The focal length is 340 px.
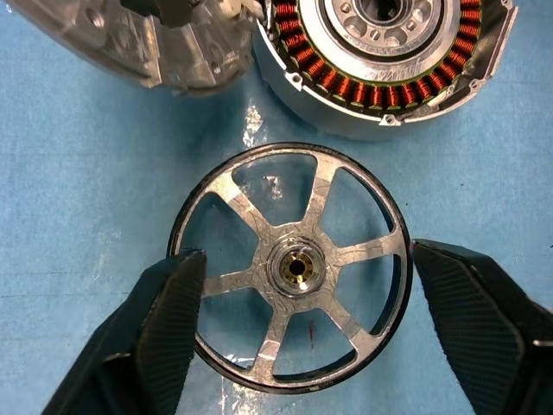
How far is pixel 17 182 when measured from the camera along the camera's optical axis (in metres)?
0.127

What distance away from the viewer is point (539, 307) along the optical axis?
2.56 inches

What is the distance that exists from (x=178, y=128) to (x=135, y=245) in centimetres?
4.9

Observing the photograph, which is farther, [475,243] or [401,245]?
[475,243]

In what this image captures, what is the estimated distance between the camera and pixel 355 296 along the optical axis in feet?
0.445

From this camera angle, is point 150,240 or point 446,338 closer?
point 446,338

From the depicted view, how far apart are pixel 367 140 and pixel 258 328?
0.275 feet

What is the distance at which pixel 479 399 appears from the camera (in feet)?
0.243

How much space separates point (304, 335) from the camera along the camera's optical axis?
0.434 ft

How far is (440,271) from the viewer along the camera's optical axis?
0.286ft

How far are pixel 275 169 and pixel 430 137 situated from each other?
68mm

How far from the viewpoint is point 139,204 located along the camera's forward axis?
13.0 cm

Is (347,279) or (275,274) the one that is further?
(347,279)

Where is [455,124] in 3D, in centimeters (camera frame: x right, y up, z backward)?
(7.6, 3.7, -14.4)

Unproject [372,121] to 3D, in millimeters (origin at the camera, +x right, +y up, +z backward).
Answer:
(31, 29, -109)

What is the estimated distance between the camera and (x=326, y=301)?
10.9cm

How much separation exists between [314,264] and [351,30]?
0.081 m
